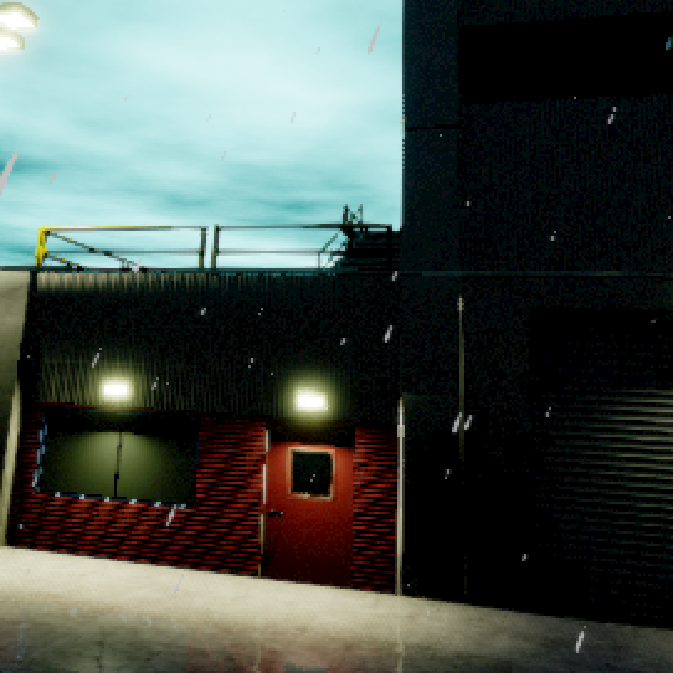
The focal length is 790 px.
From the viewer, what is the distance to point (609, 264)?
13022mm

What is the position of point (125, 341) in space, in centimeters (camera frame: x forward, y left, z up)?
(1457, 390, -3)

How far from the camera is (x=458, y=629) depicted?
1157 cm

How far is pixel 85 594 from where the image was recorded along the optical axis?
11840mm

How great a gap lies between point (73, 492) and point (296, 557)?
4.18 metres

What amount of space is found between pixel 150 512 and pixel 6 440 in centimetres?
303

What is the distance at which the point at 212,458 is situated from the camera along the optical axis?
14091 millimetres

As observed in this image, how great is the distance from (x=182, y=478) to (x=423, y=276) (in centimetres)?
541

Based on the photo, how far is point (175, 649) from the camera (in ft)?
32.2

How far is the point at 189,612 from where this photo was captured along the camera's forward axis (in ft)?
37.4

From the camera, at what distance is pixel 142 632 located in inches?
408

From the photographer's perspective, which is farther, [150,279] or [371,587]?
[150,279]

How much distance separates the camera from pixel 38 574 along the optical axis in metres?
12.8

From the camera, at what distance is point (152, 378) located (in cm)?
1441

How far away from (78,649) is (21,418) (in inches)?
252

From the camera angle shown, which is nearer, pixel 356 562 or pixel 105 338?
pixel 356 562

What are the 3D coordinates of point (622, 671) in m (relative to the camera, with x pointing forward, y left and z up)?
(10.36, -3.19, -3.67)

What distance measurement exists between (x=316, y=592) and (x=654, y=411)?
5.84m

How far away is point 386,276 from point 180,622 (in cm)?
609

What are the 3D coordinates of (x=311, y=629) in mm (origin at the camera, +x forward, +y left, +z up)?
(11042, 382, -3577)
